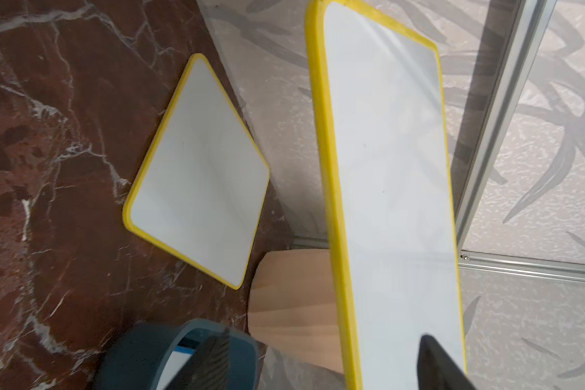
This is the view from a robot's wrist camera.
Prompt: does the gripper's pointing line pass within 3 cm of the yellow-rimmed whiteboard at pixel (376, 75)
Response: No

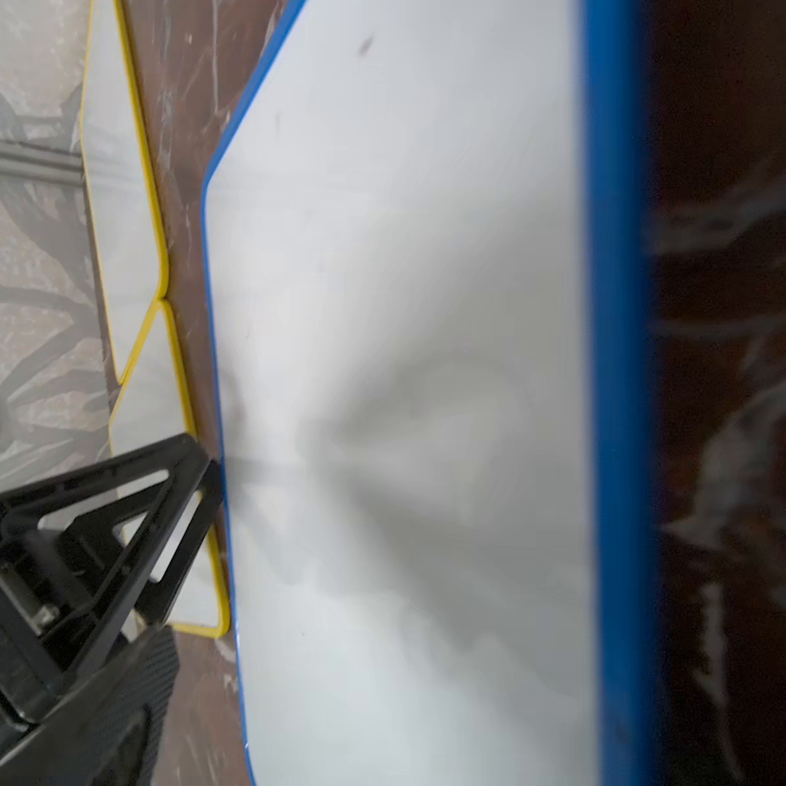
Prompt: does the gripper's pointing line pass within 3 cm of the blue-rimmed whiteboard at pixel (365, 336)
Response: No

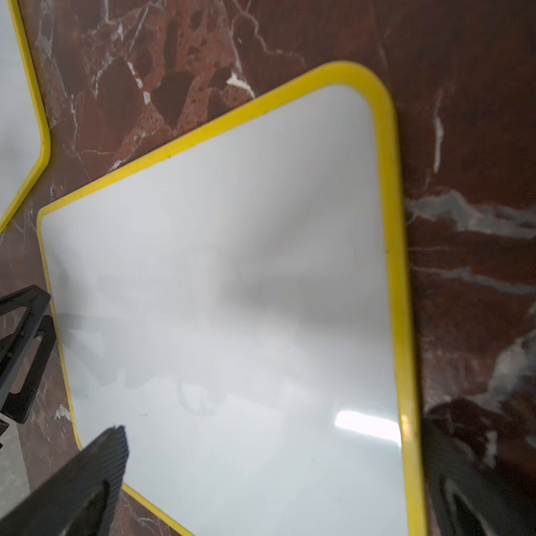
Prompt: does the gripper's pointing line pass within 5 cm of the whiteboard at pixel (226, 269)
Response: Yes

